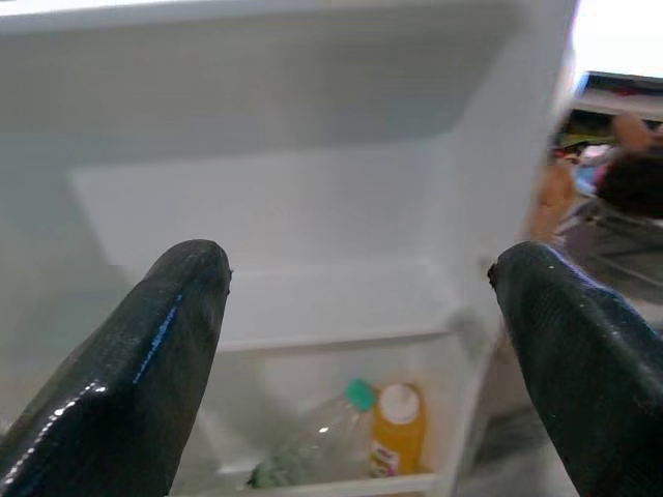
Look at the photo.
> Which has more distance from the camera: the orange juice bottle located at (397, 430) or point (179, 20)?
The orange juice bottle located at (397, 430)
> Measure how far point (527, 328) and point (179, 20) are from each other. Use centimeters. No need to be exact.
Approx. 18 centimeters
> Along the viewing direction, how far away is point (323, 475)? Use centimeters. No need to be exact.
Approx. 44 centimeters
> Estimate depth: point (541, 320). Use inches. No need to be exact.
Approx. 3 inches
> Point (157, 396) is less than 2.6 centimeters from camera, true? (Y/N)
N
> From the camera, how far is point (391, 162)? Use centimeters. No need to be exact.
Approx. 27 centimeters
